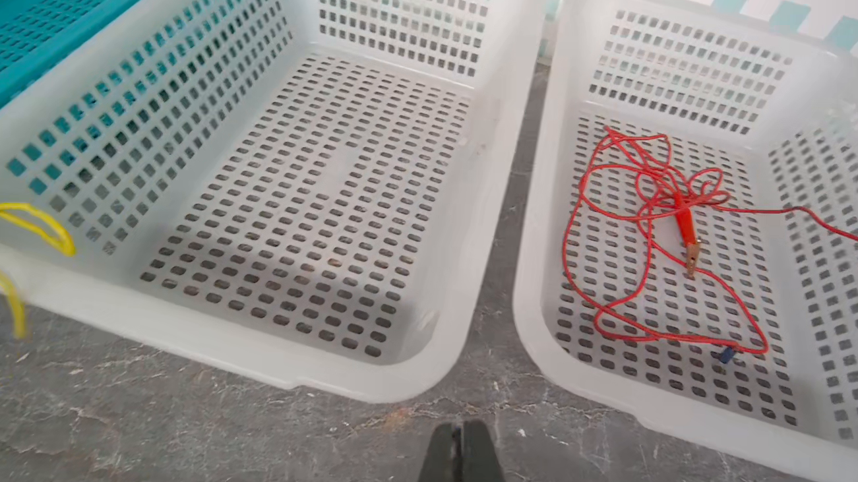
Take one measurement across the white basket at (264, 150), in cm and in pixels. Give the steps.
True size ≈ 26.2 cm
Edge pixels: (43, 76), (498, 208)
Size in pixels = √((498 - 43)² + (208 - 76)²) = 474 px
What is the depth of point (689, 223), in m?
0.36
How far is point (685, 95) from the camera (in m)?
0.43
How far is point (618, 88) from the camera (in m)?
0.44
